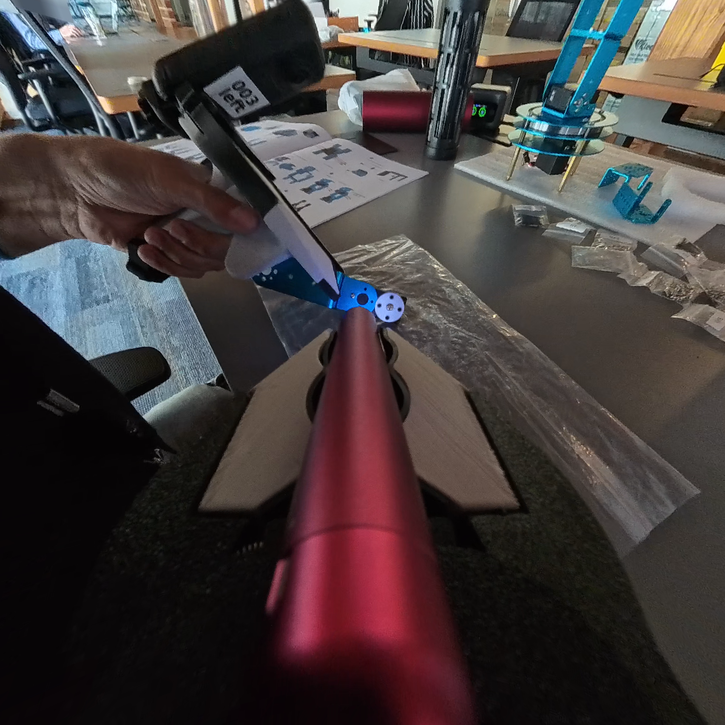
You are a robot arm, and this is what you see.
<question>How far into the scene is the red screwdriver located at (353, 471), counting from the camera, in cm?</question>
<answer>5.9 cm</answer>
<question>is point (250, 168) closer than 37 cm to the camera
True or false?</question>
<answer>True</answer>
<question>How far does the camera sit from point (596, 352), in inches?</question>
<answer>9.3 in</answer>
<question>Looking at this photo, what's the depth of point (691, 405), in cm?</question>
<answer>20.4 cm</answer>
